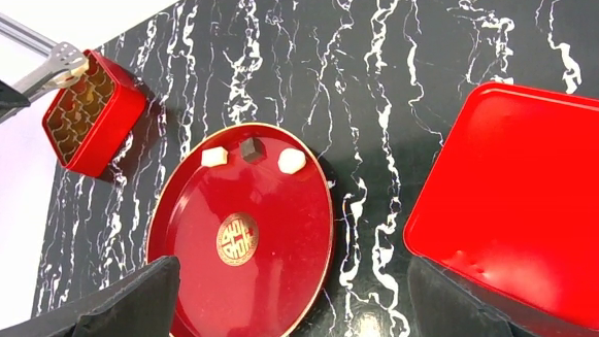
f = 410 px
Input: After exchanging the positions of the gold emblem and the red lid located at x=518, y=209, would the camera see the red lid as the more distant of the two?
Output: yes
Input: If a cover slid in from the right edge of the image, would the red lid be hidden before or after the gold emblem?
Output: before
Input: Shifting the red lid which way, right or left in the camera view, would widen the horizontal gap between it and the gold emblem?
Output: right
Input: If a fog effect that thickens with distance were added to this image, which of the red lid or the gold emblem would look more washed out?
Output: the gold emblem
